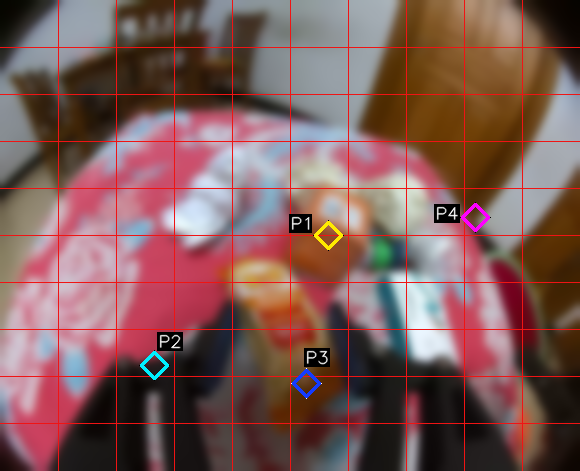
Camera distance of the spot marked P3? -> 8.9 cm
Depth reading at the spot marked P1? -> 12.9 cm
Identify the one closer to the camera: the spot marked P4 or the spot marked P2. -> the spot marked P2
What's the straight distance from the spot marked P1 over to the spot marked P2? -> 11.0 cm
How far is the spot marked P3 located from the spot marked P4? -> 152.9 cm
